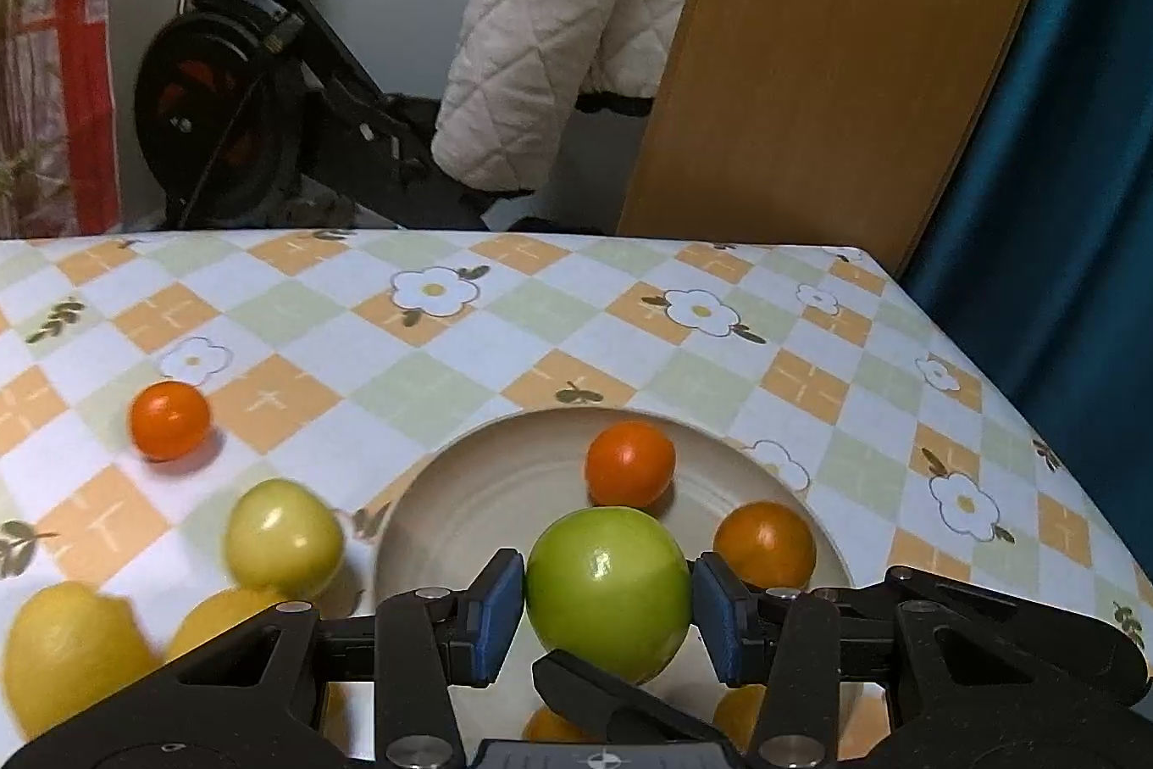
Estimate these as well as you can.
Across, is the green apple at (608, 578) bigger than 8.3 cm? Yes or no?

No.

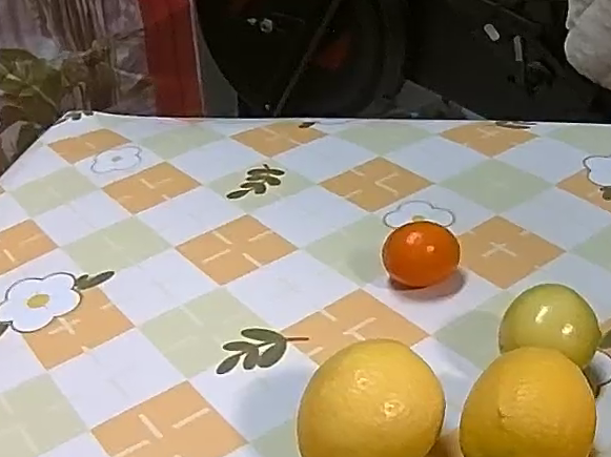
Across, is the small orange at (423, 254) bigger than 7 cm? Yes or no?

No.

